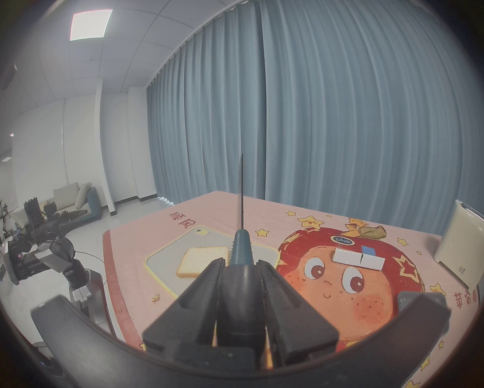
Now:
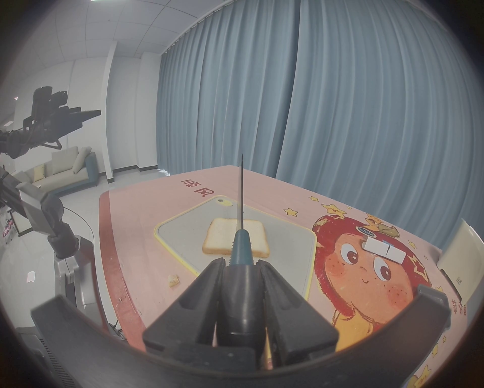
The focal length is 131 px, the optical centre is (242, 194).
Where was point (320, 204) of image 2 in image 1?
[296, 219]
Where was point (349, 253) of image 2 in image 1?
[314, 267]
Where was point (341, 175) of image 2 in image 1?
[328, 180]
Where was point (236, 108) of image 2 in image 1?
[219, 132]
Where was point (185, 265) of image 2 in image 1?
[164, 287]
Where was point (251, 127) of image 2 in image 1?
[236, 148]
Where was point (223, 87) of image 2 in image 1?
[205, 113]
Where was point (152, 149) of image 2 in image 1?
[150, 179]
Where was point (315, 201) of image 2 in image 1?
[292, 216]
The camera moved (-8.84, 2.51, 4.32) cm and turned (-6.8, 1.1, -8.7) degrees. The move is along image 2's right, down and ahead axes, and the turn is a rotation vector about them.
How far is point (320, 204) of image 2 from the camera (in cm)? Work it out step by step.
In image 1: (296, 219)
Lens distortion: too large to triangulate
Depth by eye ≈ 37.4 cm
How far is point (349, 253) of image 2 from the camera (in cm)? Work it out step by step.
In image 1: (314, 267)
Lens distortion: too large to triangulate
Depth by eye ≈ 19.3 cm
